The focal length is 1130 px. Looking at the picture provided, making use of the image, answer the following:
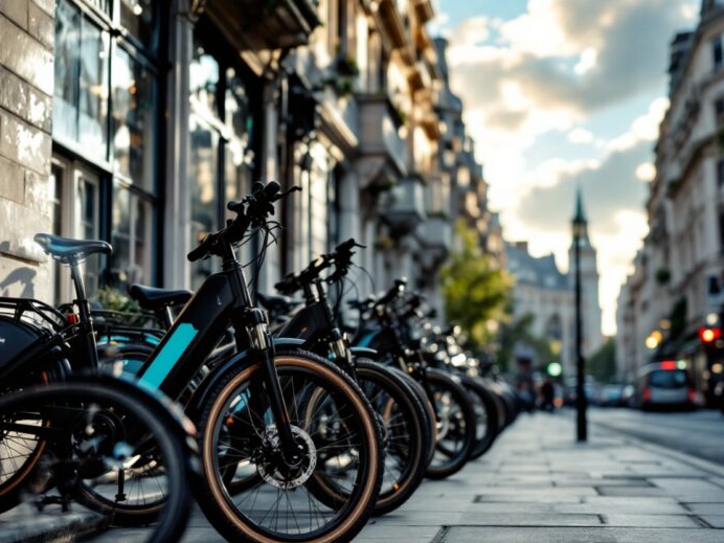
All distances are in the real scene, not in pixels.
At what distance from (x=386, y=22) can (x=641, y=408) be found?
2995 centimetres

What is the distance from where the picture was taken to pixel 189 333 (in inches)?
182

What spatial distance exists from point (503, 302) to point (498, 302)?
1.68m

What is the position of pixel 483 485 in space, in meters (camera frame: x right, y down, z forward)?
(0.90, 1.58, 8.37)

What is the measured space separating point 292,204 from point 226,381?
12.7 m

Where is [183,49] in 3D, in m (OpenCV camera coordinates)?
(-1.84, -2.29, 11.70)

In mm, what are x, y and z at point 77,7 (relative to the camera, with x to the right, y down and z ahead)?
(-2379, -2208, 9473)

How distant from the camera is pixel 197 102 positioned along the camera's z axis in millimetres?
12438

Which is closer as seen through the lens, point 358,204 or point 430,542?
point 430,542

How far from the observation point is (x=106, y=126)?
397 inches

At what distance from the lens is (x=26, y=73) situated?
24.6ft

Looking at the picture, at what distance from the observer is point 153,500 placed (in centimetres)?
460

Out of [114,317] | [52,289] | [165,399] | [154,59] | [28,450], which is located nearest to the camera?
[165,399]

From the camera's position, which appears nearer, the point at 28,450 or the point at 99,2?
the point at 28,450

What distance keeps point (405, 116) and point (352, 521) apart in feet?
69.1

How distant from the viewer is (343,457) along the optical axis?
495 cm

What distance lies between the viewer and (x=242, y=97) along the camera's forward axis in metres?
14.7

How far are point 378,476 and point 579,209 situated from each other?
50.8 ft

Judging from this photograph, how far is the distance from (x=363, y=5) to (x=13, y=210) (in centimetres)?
1687

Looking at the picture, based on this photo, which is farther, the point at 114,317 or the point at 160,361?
the point at 114,317

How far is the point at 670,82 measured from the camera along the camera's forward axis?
77929 millimetres

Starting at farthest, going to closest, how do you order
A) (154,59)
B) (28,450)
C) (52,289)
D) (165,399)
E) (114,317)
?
(154,59)
(52,289)
(114,317)
(28,450)
(165,399)

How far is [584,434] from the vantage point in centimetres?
1775
